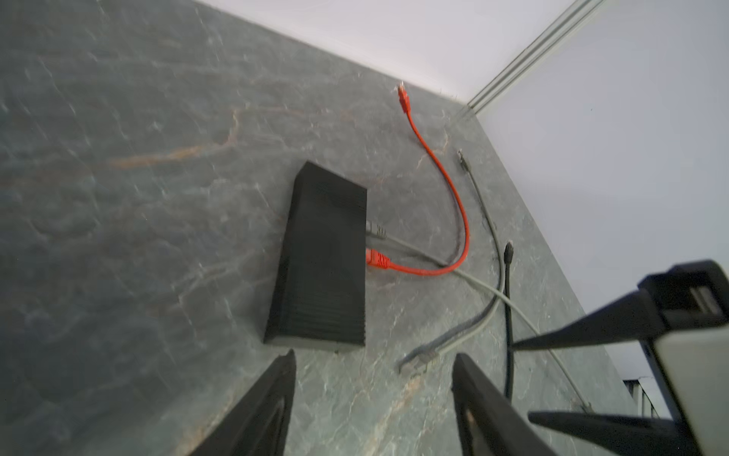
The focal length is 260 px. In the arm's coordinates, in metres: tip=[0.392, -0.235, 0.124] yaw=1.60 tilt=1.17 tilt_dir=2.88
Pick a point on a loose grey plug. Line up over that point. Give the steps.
Loose grey plug: pixel (414, 361)
Going straight down, the gripper lands at: (274, 393)
Gap right in the picture ≈ 0.117 m
Gap up in the picture ≈ 0.026 m
Picture right, in the arm's axes = (cos(yaw), sin(yaw)) = (cos(1.60), sin(1.60)) = (-0.029, 1.000)
Picture up, in the arm's axes = (-sin(yaw), cos(yaw)) = (-1.000, -0.029)
Move = gap right × picture right + gap up × picture up = 0.117 × (-0.029, 1.000) + 0.026 × (-1.000, -0.029) = (-0.029, 0.116) m
Target = tip + move = (0.392, -0.235) + (-0.029, 0.116) = (0.363, -0.119) m
Distance to move = √((-0.029)² + 0.116²) = 0.120 m
Lined up already (within 0.02 m)? 0.120 ≥ 0.02, so no
